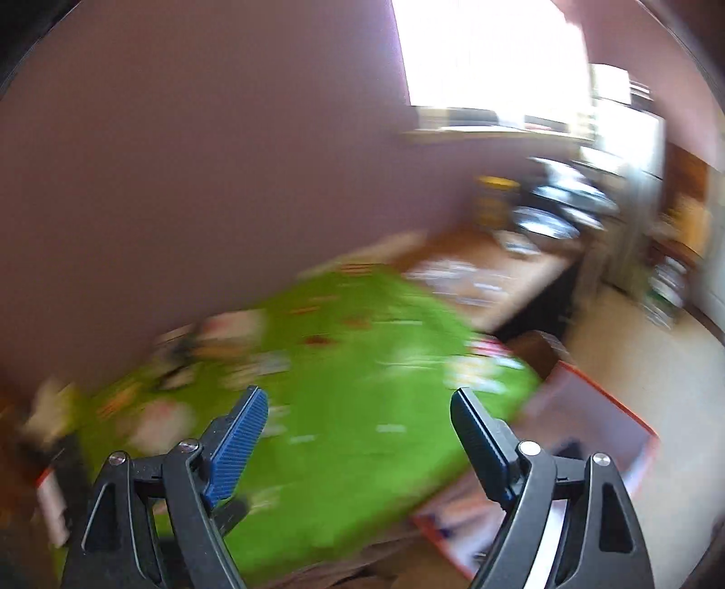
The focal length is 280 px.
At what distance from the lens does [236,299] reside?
20.38 inches

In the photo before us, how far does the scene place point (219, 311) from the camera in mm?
510

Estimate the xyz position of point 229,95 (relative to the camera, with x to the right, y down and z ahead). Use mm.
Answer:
(-210, -356, 318)

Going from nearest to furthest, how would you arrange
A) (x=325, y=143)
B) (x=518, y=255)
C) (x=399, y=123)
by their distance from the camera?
(x=325, y=143) → (x=399, y=123) → (x=518, y=255)

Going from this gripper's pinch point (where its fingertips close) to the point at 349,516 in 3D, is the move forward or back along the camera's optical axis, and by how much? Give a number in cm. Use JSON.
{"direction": "forward", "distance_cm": 10.0}

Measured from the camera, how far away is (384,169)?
21.34 inches

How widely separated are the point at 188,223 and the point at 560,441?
0.750 m

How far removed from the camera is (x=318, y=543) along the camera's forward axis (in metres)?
0.209

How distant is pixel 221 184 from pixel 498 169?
0.789 meters

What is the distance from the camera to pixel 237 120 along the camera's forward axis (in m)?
0.351

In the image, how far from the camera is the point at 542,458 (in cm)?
6.2

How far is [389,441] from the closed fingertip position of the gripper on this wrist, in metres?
0.195

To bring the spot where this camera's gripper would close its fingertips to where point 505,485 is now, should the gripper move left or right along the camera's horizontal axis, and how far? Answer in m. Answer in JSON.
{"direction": "right", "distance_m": 0.042}

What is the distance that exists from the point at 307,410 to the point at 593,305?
69.05 inches

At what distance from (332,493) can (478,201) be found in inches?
32.39

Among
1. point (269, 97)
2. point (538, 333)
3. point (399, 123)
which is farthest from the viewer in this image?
point (538, 333)

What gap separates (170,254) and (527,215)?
880 millimetres

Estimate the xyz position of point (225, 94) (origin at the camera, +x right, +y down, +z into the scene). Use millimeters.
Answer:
(-214, -357, 314)

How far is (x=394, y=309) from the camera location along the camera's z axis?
1.495ft

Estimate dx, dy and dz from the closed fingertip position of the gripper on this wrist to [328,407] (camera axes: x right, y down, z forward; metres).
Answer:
(-0.037, 0.082, 0.209)

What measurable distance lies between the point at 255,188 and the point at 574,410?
68.6 centimetres

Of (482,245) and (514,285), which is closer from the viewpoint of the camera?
(514,285)

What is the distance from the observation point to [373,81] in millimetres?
415

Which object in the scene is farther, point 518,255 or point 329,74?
point 518,255

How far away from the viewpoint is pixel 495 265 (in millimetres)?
583

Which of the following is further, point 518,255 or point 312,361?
point 518,255

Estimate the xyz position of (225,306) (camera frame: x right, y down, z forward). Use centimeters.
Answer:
(-25.9, -1.3, 51.1)
